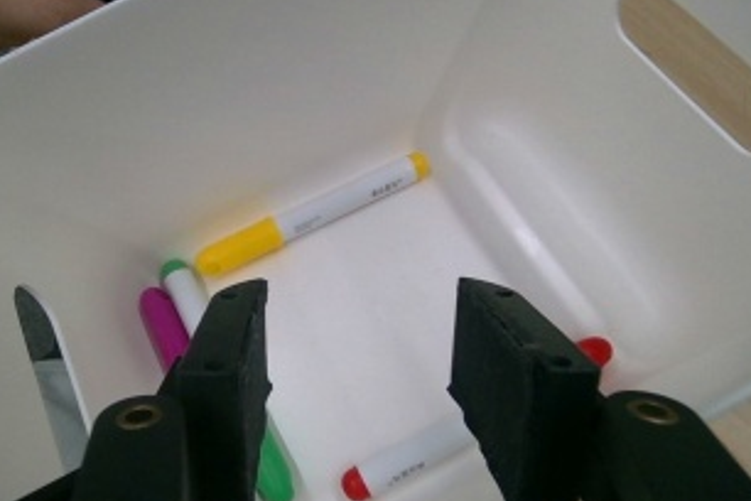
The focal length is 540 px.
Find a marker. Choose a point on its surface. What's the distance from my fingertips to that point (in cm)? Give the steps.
Where the fingertips would meet: at (357, 313), depth ~ 11.2 cm
Marker: at (268, 234), depth ~ 27.6 cm
Forward = object depth - fingertip depth = 27.6 - 11.2 = 16.4 cm
Right of the fingertips ~ -3.3 cm
Down from the fingertips ~ -3.1 cm
Straight-line distance = sqrt(forward**2 + right**2 + down**2) = sqrt(16.4**2 + (-3.3)**2 + (-3.1)**2) = 17.0 cm
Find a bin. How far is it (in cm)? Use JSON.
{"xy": [209, 101], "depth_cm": 21.8}
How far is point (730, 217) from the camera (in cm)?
20.8
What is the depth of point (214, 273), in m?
0.276
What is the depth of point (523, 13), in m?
0.234
